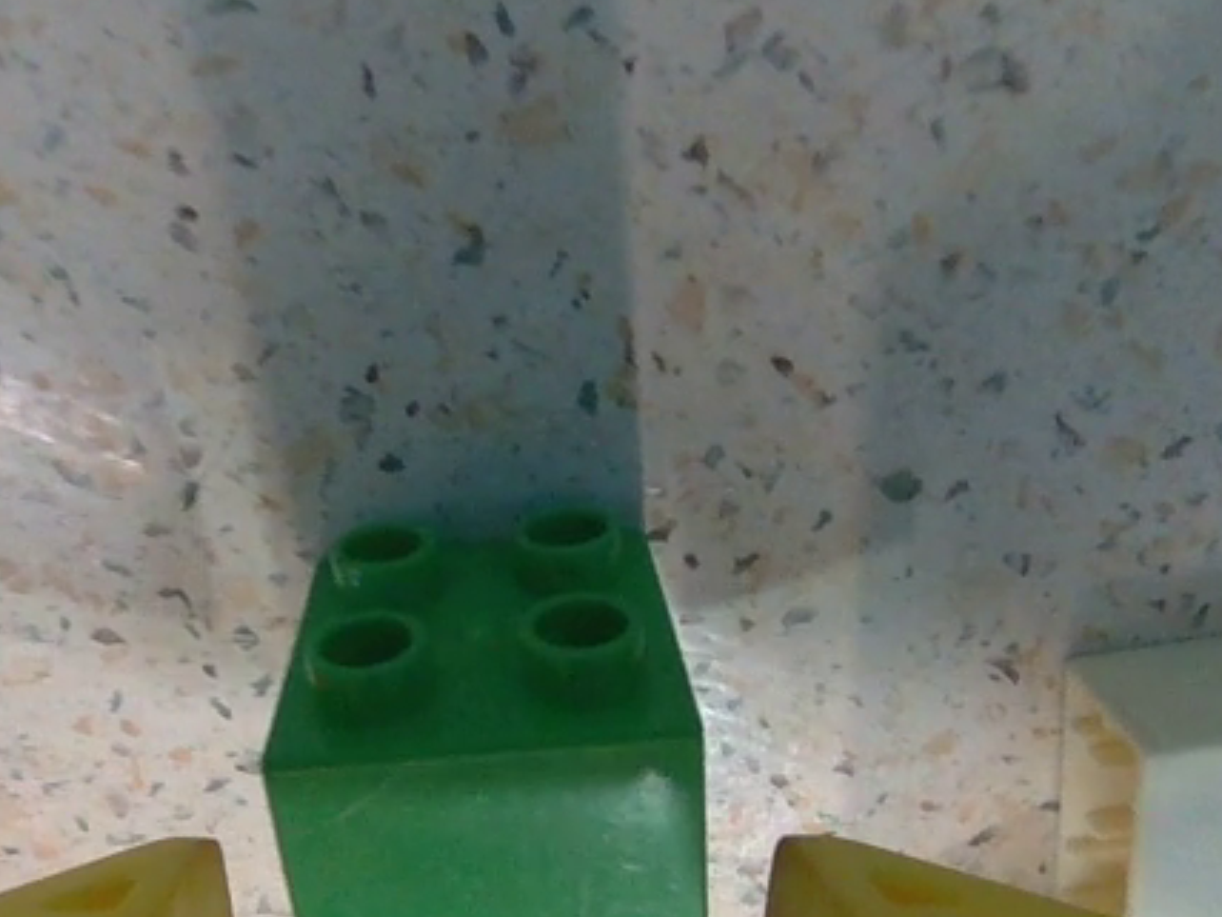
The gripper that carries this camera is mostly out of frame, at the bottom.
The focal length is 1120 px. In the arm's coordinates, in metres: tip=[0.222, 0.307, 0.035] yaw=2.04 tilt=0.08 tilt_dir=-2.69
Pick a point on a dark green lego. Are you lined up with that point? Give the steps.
Dark green lego: at (486, 761)
Spot straight below the gripper: (497, 895)
Gap right in the picture ≈ 0.000 m
Gap up in the picture ≈ 0.019 m
Picture right, in the arm's axes = (cos(yaw), sin(yaw)) = (cos(2.04), sin(2.04)) = (-0.452, 0.892)
Picture up, in the arm's axes = (-sin(yaw), cos(yaw)) = (-0.892, -0.452)
Move = gap right × picture right + gap up × picture up = 0.000 × (-0.452, 0.892) + 0.019 × (-0.892, -0.452) = (-0.017, -0.009) m
New position = tip + move = (0.222, 0.307) + (-0.017, -0.009) = (0.205, 0.298) m
Length of the move = √((-0.017)² + (-0.009)²) = 0.019 m
Lined up (within 0.02 m)? 0.019 < 0.02, so yes
